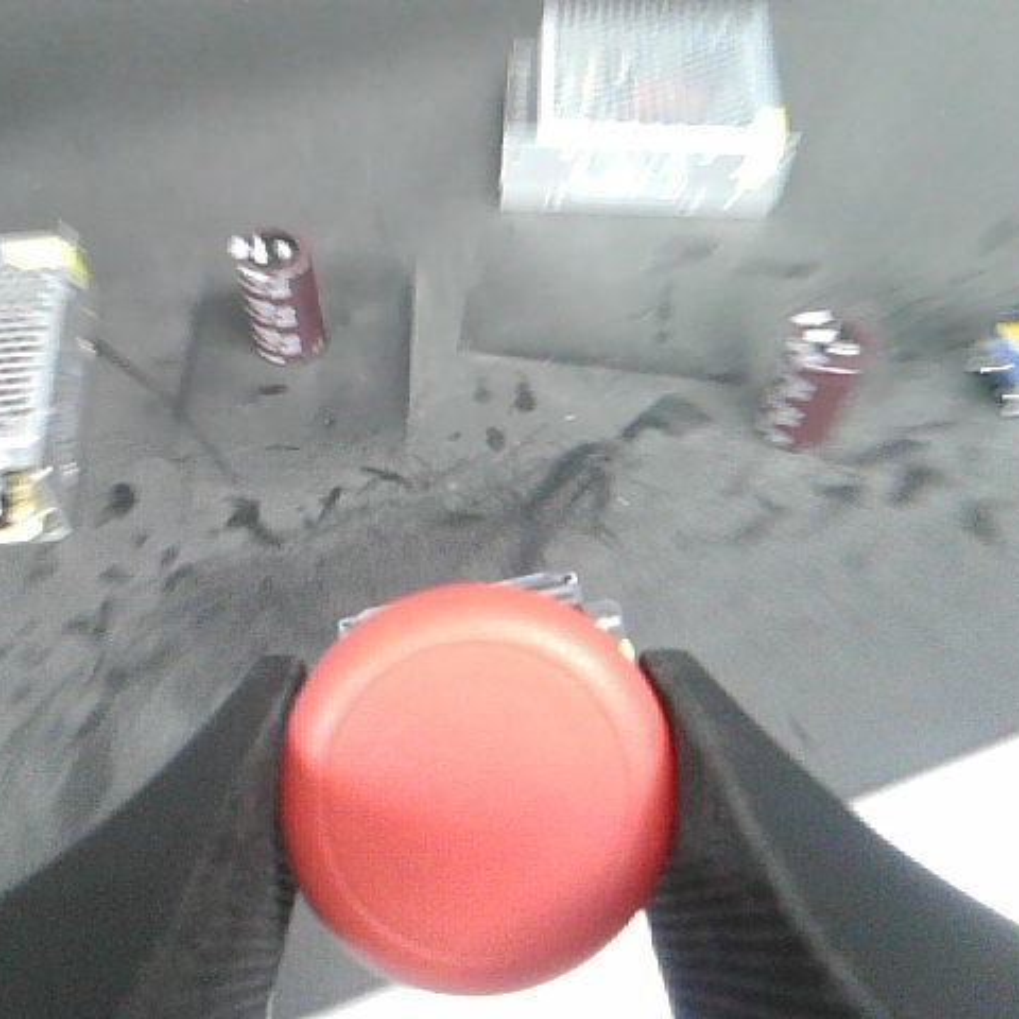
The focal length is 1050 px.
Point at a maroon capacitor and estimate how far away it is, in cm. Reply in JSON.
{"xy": [274, 266], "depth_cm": 41.3}
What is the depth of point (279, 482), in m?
0.412
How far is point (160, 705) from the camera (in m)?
0.354
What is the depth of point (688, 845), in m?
0.094
